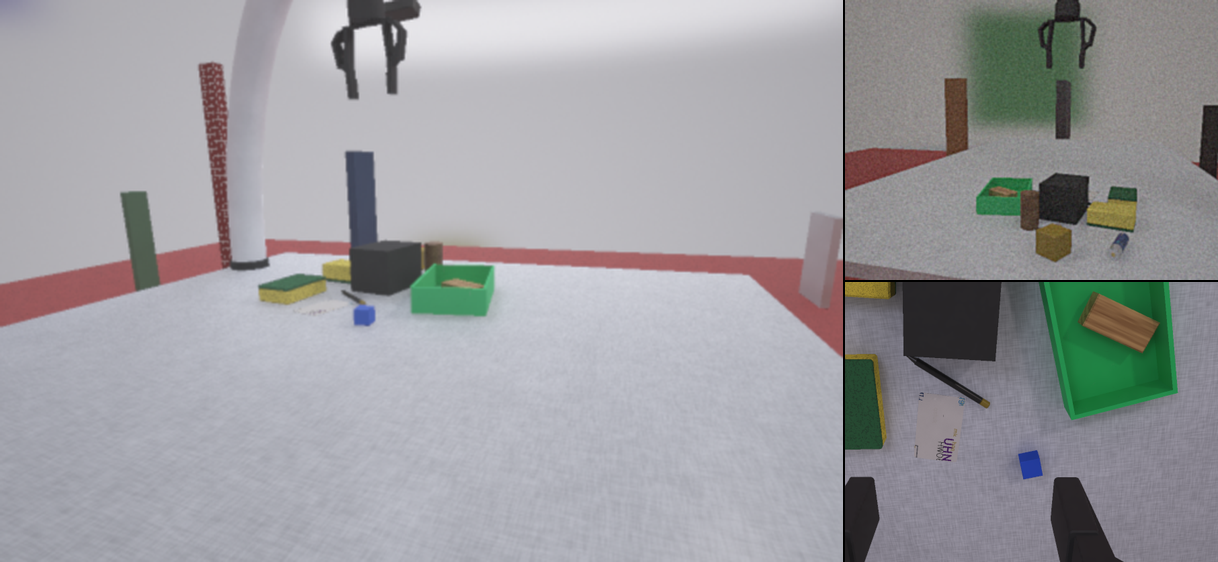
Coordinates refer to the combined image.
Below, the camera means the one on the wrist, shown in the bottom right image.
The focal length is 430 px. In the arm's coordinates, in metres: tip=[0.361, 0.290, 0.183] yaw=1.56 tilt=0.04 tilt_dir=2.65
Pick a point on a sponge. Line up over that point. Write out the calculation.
Sponge: at (848, 401)
Going straight down, the gripper lands at: (970, 350)
Offset right in the image: about -0.136 m
Offset up in the image: about -0.068 m
Image right, in the arm's axes = (cos(yaw), sin(yaw)) = (cos(1.56), sin(1.56)) = (0.011, 1.000)
Image up, in the arm's axes = (-sin(yaw), cos(yaw)) = (-1.000, 0.011)
Move = offset right * image right + offset up * image up = -0.136 * (0.011, 1.000) + (-0.068) * (-1.000, 0.011) = (0.067, -0.137) m
New position = tip + move = (0.361, 0.290) + (0.067, -0.137) = (0.428, 0.153) m
Length of the move = sqrt(0.067^2 + (-0.137)^2) = 0.153 m
Lined up already (within 0.02 m)? 0.153 >= 0.02, so no
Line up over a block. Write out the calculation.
Block: at (1118, 322)
Going straight down, the gripper lands at: (970, 350)
Offset right in the image: about 0.151 m
Offset up in the image: about 0.017 m
Image right, in the arm's axes = (cos(yaw), sin(yaw)) = (cos(1.56), sin(1.56)) = (0.011, 1.000)
Image up, in the arm's axes = (-sin(yaw), cos(yaw)) = (-1.000, 0.011)
Move = offset right * image right + offset up * image up = 0.151 * (0.011, 1.000) + 0.017 * (-1.000, 0.011) = (-0.015, 0.151) m
New position = tip + move = (0.361, 0.290) + (-0.015, 0.151) = (0.346, 0.441) m
Length of the move = sqrt((-0.015)^2 + 0.151^2) = 0.152 m
Lined up already (within 0.02 m)? 0.152 >= 0.02, so no
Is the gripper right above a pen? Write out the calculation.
Pen: at (950, 382)
Going straight down, the gripper lands at: (970, 350)
Offset right in the image: about -0.024 m
Offset up in the image: about -0.053 m
Image right, in the arm's axes = (cos(yaw), sin(yaw)) = (cos(1.56), sin(1.56)) = (0.011, 1.000)
Image up, in the arm's axes = (-sin(yaw), cos(yaw)) = (-1.000, 0.011)
Move = offset right * image right + offset up * image up = -0.024 * (0.011, 1.000) + (-0.053) * (-1.000, 0.011) = (0.053, -0.025) m
New position = tip + move = (0.361, 0.290) + (0.053, -0.025) = (0.414, 0.265) m
Length of the move = sqrt(0.053^2 + (-0.025)^2) = 0.059 m
Lined up (within 0.02 m)? 0.059 >= 0.02, so no
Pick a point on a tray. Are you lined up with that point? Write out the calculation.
Tray: at (1104, 358)
Going straight down, the gripper lands at: (970, 350)
Offset right in the image: about 0.149 m
Offset up in the image: about -0.028 m
Image right, in the arm's axes = (cos(yaw), sin(yaw)) = (cos(1.56), sin(1.56)) = (0.011, 1.000)
Image up, in the arm's axes = (-sin(yaw), cos(yaw)) = (-1.000, 0.011)
Move = offset right * image right + offset up * image up = 0.149 * (0.011, 1.000) + (-0.028) * (-1.000, 0.011) = (0.030, 0.149) m
New position = tip + move = (0.361, 0.290) + (0.030, 0.149) = (0.391, 0.439) m
Length of the move = sqrt(0.030^2 + 0.149^2) = 0.152 m
Lined up (within 0.02 m)? 0.152 >= 0.02, so no
